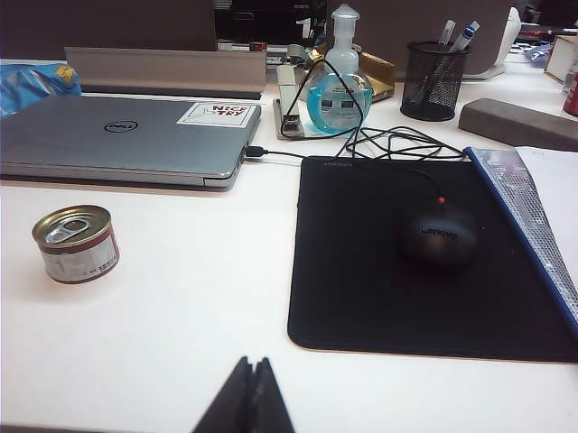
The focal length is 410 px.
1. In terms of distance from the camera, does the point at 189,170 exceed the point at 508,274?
Yes.
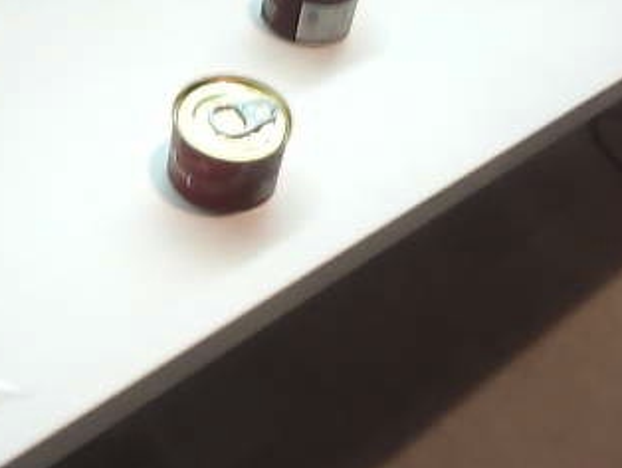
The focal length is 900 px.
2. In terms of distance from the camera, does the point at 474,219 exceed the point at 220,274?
Yes.
